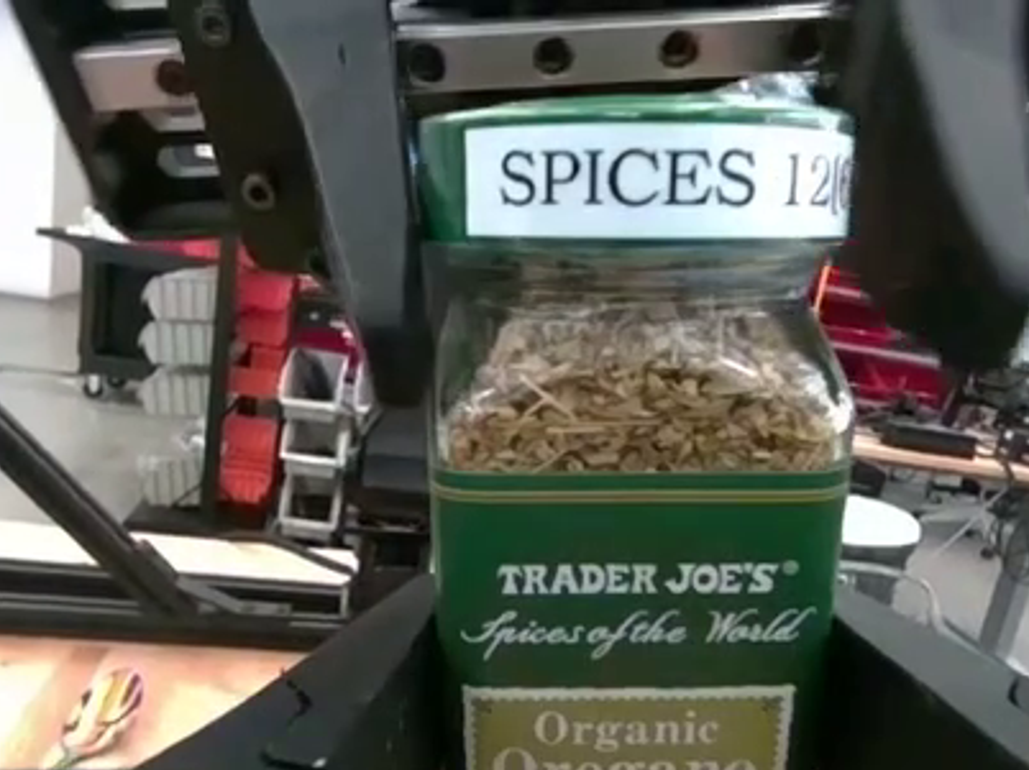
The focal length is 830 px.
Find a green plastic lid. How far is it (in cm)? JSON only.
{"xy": [602, 167], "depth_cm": 7.1}
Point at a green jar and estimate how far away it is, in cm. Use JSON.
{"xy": [638, 216], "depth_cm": 7.2}
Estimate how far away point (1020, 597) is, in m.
2.744
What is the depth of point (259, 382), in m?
2.551
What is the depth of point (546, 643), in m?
0.082
